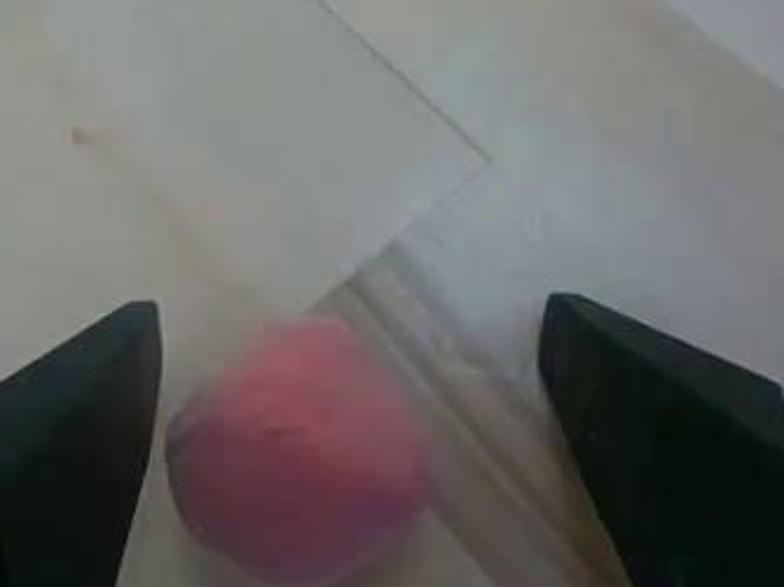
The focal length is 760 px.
For the pink fruit, the width is 31 mm.
Seen from the camera, the pink fruit lies at a depth of 90 mm.
